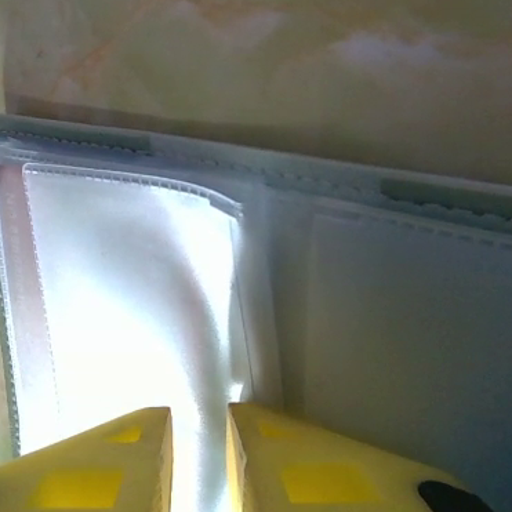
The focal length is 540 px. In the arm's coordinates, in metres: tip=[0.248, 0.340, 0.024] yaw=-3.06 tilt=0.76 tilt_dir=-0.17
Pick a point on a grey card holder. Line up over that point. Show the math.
Grey card holder: pixel (434, 316)
Where the gripper would land: (216, 420)
Offset right in the image ≈ 0.035 m
Offset up in the image ≈ 0.030 m
Image right, in the arm's axes = (cos(yaw), sin(yaw)) = (cos(-3.06), sin(-3.06)) = (-0.997, -0.082)
Image up, in the arm's axes = (-sin(yaw), cos(yaw)) = (0.082, -0.997)
Move = offset right · image right + offset up · image up = 0.035 · (-0.997, -0.082) + 0.030 · (0.082, -0.997) = (-0.032, -0.033) m
Goal = tip + move = (0.248, 0.340) + (-0.032, -0.033) = (0.216, 0.307) m
Distance to move = √((-0.032)² + (-0.033)²) = 0.046 m
Lined up to begin with (within 0.02 m)? 0.046 ≥ 0.02, so no
